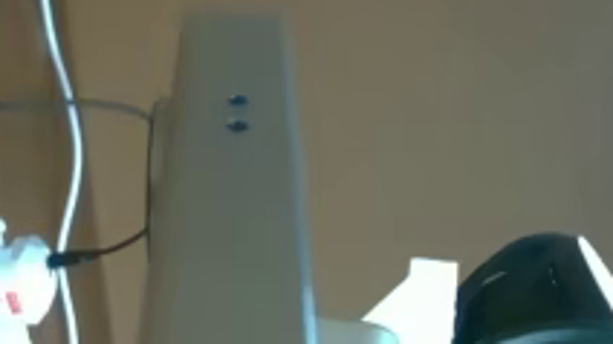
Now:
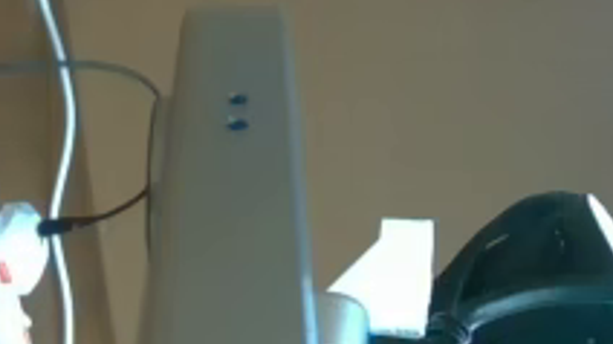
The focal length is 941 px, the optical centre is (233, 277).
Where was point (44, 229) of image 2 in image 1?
[53, 262]
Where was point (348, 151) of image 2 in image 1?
[346, 192]
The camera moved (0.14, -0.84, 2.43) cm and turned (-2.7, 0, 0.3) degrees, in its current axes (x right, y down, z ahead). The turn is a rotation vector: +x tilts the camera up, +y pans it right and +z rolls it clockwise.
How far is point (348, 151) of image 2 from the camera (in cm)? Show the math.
Same point in image 1: (346, 192)
Lens distortion: small
With the camera's turn undone = (346, 192) rotated by (2.7, 0, -0.3) degrees = (346, 146)
Parallax in y = 146 - 151 = -5 px, too small to triangulate
Depth by eye ≈ 100.6 cm
